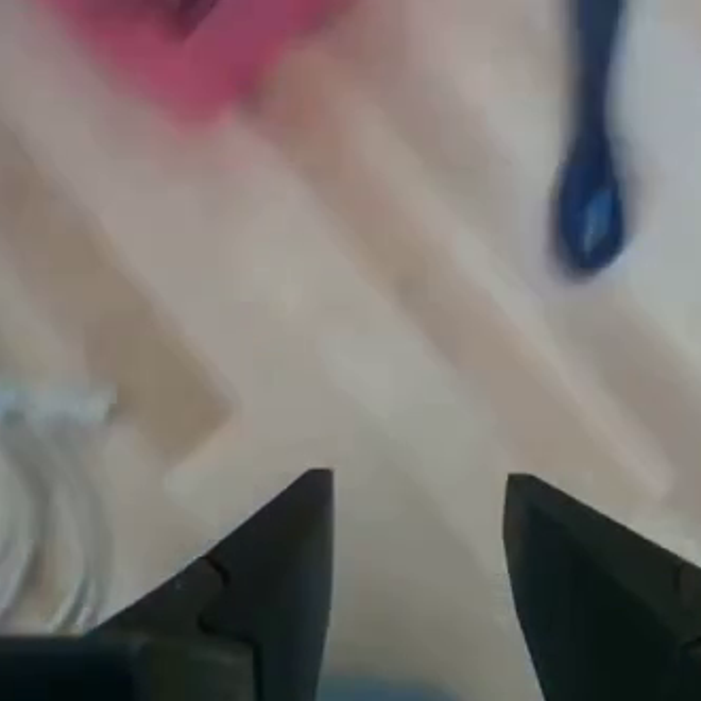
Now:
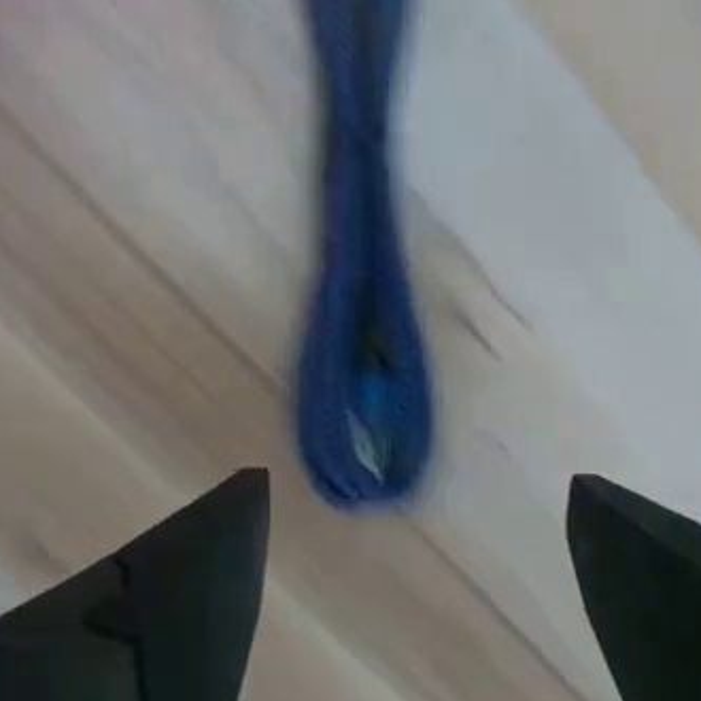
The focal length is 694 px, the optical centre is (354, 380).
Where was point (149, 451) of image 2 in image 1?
[474, 234]
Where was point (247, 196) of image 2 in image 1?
[538, 105]
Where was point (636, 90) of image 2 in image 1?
out of view
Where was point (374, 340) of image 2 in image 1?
[602, 173]
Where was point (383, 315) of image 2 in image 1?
[607, 160]
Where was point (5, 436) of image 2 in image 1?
[402, 222]
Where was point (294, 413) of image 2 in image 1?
[554, 214]
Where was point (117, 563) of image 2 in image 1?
on the gripper
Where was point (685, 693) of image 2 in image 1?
on the gripper
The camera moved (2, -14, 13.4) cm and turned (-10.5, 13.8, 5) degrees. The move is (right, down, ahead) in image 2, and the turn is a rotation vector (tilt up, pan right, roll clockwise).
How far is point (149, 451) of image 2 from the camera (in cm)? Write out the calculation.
In image 1: (474, 234)
Lens distortion: small
Corrected for the turn = (474, 234) rotated by (10.5, -13.8, -5) degrees = (288, 93)
Disparity in y = 93 - 451 = -358 px
Pixels from centre = 93 - 380 = -287 px
Depth = (focal length * move down - pixels from centre * move ahead) / disparity = (694 * (-14) - (-287) * 13.4) / (-358) = (-9716 - (-3845.8)) / (-358) = -5870.2 / (-358) = 16.4 cm
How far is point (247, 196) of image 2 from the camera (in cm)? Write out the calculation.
In image 1: (538, 105)
Lens distortion: small
Corrected for the turn = (538, 105) rotated by (10.5, -13.8, -5) degrees = (344, -53)
Disparity in y = -53 - 196 = -249 px
Pixels from centre = -53 - 380 = -433 px
Depth = (focal length * move down - pixels from centre * move ahead) / disparity = (694 * (-14) - (-433) * 13.4) / (-249) = (-9716 - (-5802.2)) / (-249) = -3913.8 / (-249) = 15.7 cm
